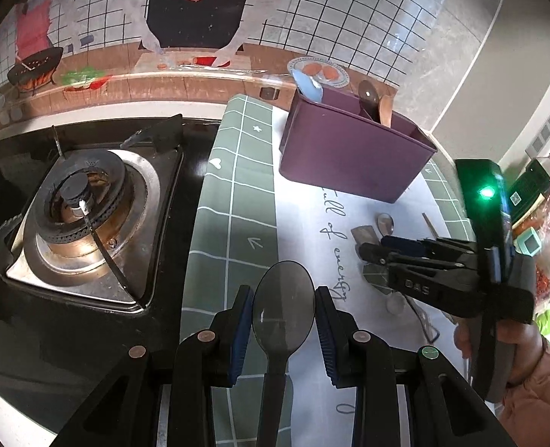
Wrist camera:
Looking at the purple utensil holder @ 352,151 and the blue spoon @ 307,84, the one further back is the purple utensil holder.
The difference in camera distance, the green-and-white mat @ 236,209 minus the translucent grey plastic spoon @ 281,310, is 122 mm.
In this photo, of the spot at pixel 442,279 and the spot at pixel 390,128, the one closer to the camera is the spot at pixel 442,279.
